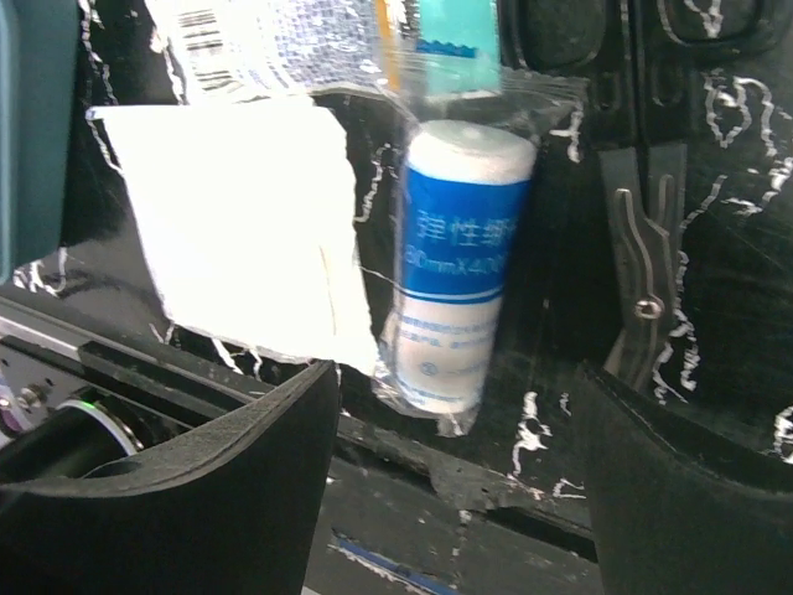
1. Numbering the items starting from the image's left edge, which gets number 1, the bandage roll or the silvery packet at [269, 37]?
The silvery packet.
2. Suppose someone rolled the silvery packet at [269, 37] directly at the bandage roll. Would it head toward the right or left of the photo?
Right.
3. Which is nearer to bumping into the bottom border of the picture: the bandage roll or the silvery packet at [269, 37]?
The bandage roll.
